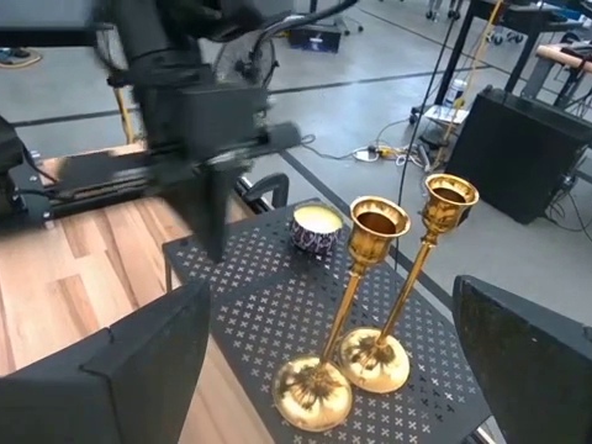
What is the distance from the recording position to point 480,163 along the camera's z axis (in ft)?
7.71

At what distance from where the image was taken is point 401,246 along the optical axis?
2.02 m

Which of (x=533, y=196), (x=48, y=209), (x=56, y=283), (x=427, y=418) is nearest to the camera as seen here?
(x=427, y=418)

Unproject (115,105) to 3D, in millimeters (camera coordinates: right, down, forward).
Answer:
(-1223, -790, 2709)

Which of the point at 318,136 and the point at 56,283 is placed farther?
the point at 318,136

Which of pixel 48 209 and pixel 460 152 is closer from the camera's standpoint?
pixel 48 209

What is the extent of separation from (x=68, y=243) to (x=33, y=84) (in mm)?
2813

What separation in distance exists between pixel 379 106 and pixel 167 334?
3.47 metres

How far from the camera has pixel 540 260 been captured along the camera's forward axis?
2087 millimetres

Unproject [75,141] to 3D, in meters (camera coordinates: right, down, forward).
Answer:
(-1.275, -0.468, 2.315)

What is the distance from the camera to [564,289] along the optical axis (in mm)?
1939

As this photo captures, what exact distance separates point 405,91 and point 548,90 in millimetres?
1190

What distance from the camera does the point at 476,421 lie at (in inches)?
13.29

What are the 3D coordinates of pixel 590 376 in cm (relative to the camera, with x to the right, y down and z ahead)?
(4.7, 2.5, 6.3)

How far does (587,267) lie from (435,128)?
1.27 meters

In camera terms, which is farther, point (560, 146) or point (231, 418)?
point (560, 146)

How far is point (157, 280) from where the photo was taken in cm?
57.4

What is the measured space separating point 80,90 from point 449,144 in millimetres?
2575

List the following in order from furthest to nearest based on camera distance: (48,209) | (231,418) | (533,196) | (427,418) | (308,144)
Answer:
(308,144)
(533,196)
(48,209)
(231,418)
(427,418)

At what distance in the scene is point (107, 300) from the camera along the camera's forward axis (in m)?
0.54

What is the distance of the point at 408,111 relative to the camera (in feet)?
10.95

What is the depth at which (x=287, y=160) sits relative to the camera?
2489 mm

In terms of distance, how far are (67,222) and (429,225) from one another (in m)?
0.59
